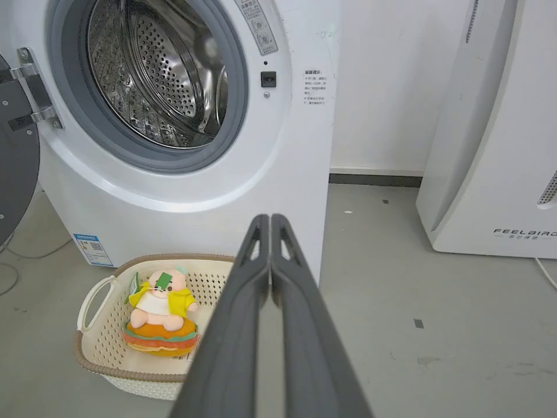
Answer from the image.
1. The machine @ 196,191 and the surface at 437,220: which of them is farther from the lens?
the surface at 437,220
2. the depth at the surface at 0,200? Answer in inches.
about 17.5 inches
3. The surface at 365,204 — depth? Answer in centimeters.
about 96.8 centimeters
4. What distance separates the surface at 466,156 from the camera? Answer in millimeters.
about 631 millimeters
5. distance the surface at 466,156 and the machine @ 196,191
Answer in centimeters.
about 58.0 centimeters
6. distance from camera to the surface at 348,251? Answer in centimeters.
about 80.1 centimeters
